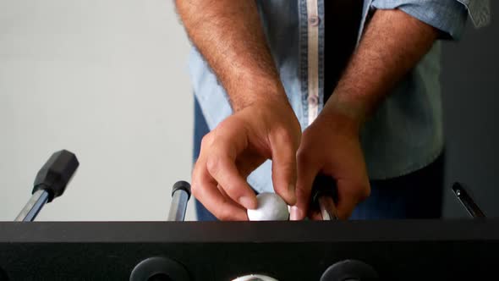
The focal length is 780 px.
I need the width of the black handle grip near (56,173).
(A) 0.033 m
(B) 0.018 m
A
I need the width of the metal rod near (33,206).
0.015 m
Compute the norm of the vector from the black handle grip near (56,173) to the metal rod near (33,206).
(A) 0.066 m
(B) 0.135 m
A
